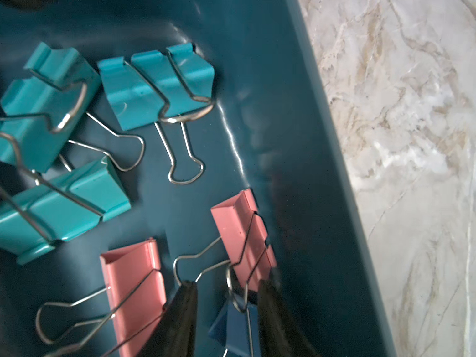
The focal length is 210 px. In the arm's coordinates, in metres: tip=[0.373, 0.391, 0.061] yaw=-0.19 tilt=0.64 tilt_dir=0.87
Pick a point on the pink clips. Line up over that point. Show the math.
Pink clips: at (244, 234)
Where the gripper would land: (208, 264)
Error right in the picture ~ 0.017 m
Error up in the picture ~ 0.018 m
Picture right, in the arm's axes = (cos(yaw), sin(yaw)) = (cos(-0.19), sin(-0.19)) = (0.982, -0.189)
Picture up, in the arm's axes = (-sin(yaw), cos(yaw)) = (0.189, 0.982)
Move = error right * picture right + error up * picture up = 0.017 * (0.982, -0.189) + 0.018 * (0.189, 0.982) = (0.020, 0.014) m
Goal = tip + move = (0.373, 0.391) + (0.020, 0.014) = (0.393, 0.405) m
Length of the move = sqrt(0.020**2 + 0.014**2) = 0.024 m
Lined up before moving (within 0.02 m)? 0.024 >= 0.02, so no
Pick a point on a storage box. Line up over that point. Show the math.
Storage box: at (305, 147)
Where the gripper would land: (208, 264)
Error right in the picture ~ 0.029 m
Error up in the picture ~ 0.060 m
Picture right, in the arm's axes = (cos(yaw), sin(yaw)) = (cos(-0.19), sin(-0.19)) = (0.982, -0.189)
Picture up, in the arm's axes = (-sin(yaw), cos(yaw)) = (0.189, 0.982)
Move = error right * picture right + error up * picture up = 0.029 * (0.982, -0.189) + 0.060 * (0.189, 0.982) = (0.040, 0.053) m
Goal = tip + move = (0.373, 0.391) + (0.040, 0.053) = (0.413, 0.444) m
Length of the move = sqrt(0.040**2 + 0.053**2) = 0.066 m
Lined up before moving (within 0.02 m)? 0.066 >= 0.02, so no
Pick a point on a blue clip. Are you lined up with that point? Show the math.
Blue clip: at (234, 329)
Where the gripper would land: (208, 264)
Error right in the picture ~ 0.013 m
Error up in the picture ~ -0.032 m
Picture right, in the arm's axes = (cos(yaw), sin(yaw)) = (cos(-0.19), sin(-0.19)) = (0.982, -0.189)
Picture up, in the arm's axes = (-sin(yaw), cos(yaw)) = (0.189, 0.982)
Move = error right * picture right + error up * picture up = 0.013 * (0.982, -0.189) + (-0.032) * (0.189, 0.982) = (0.007, -0.034) m
Goal = tip + move = (0.373, 0.391) + (0.007, -0.034) = (0.380, 0.357) m
Length of the move = sqrt(0.007**2 + (-0.034)**2) = 0.035 m
Lined up (within 0.02 m)? 0.035 >= 0.02, so no
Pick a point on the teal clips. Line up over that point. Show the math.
Teal clips: at (45, 114)
Where the gripper would land: (208, 264)
Error right in the picture ~ -0.077 m
Error up in the picture ~ 0.071 m
Picture right, in the arm's axes = (cos(yaw), sin(yaw)) = (cos(-0.19), sin(-0.19)) = (0.982, -0.189)
Picture up, in the arm's axes = (-sin(yaw), cos(yaw)) = (0.189, 0.982)
Move = error right * picture right + error up * picture up = -0.077 * (0.982, -0.189) + 0.071 * (0.189, 0.982) = (-0.062, 0.084) m
Goal = tip + move = (0.373, 0.391) + (-0.062, 0.084) = (0.311, 0.475) m
Length of the move = sqrt((-0.062)**2 + 0.084**2) = 0.104 m
Lined up before moving (within 0.02 m)? 0.104 >= 0.02, so no
